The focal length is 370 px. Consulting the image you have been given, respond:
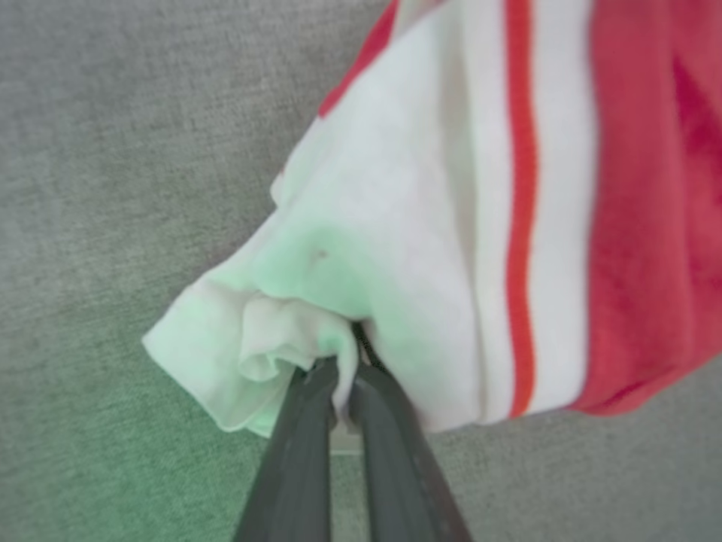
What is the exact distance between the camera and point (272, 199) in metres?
0.093

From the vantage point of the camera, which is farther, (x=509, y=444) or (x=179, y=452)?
(x=509, y=444)

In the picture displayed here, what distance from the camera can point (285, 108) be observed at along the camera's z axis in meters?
0.094

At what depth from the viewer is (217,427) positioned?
0.319 feet

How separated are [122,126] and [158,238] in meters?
0.030

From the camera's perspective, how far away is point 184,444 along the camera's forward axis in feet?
0.309

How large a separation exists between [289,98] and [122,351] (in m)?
0.077

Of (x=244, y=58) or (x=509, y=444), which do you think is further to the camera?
(x=509, y=444)

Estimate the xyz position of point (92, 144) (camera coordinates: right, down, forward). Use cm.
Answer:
(-6.8, -3.2, 8.9)

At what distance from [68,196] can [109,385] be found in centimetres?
4.9

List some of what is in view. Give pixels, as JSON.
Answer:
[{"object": "white cuff", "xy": [286, 307]}]

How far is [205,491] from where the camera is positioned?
0.096 m

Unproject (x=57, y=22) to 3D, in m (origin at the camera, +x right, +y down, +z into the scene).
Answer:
(-0.080, -0.066, 0.088)

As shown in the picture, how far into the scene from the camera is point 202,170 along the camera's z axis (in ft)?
0.299

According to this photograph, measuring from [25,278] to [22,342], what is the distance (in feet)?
0.053

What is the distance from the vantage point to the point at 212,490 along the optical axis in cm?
9.6

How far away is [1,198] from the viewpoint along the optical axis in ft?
0.283

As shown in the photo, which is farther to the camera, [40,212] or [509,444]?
[509,444]
